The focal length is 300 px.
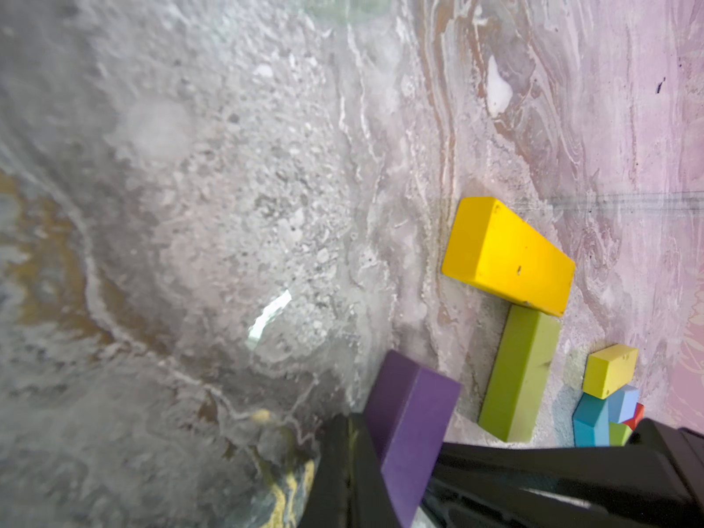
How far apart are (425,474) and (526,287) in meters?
0.081

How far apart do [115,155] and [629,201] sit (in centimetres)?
34.7

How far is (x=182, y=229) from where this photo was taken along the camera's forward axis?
0.064m

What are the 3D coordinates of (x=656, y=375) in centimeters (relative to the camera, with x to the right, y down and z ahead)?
(45.4, 15.6, 45.0)

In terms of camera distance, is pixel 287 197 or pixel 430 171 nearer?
pixel 287 197

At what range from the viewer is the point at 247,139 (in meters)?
0.069

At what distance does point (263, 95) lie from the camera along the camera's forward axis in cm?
7.0

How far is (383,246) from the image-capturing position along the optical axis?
0.324 feet

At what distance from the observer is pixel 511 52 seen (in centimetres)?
12.6

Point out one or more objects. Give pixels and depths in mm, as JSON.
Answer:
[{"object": "purple block", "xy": [413, 430], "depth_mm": 97}]

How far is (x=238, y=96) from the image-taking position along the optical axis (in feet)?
0.218

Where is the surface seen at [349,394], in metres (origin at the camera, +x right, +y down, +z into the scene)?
(-0.001, 0.040, 0.099)

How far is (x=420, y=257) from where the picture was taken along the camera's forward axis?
110 mm

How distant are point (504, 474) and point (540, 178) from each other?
0.131m

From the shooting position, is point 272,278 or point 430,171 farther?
point 430,171

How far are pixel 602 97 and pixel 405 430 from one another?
22.7 cm

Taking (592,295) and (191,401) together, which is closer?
(191,401)

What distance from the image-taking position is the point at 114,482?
6.3 centimetres
